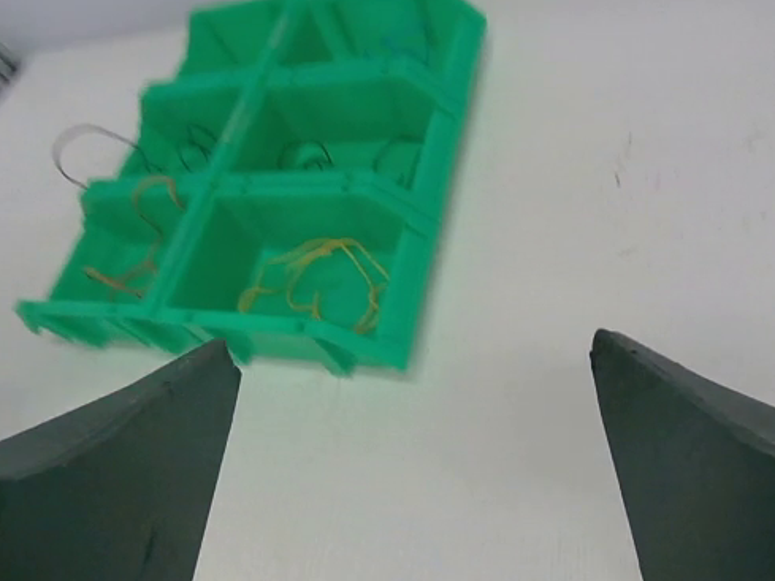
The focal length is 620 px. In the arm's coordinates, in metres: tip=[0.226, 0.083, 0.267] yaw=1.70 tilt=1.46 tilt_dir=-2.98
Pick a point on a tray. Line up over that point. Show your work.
Tray: pixel (433, 186)
Where the gripper would land: (535, 535)
Gap right in the picture: about -0.048 m
Gap up in the picture: about 0.245 m
Picture right, in the arm's axes = (cos(yaw), sin(yaw)) = (cos(1.70), sin(1.70)) = (-0.129, 0.992)
Picture up, in the arm's axes = (-sin(yaw), cos(yaw)) = (-0.992, -0.129)
Move = gap right * picture right + gap up * picture up = -0.048 * (-0.129, 0.992) + 0.245 * (-0.992, -0.129) = (-0.237, -0.079) m
Target = tip + move = (0.226, 0.083) + (-0.237, -0.079) = (-0.011, 0.004) m
Distance to move = sqrt((-0.237)^2 + (-0.079)^2) = 0.250 m
Already lined up (within 0.02 m)? 0.250 >= 0.02, so no
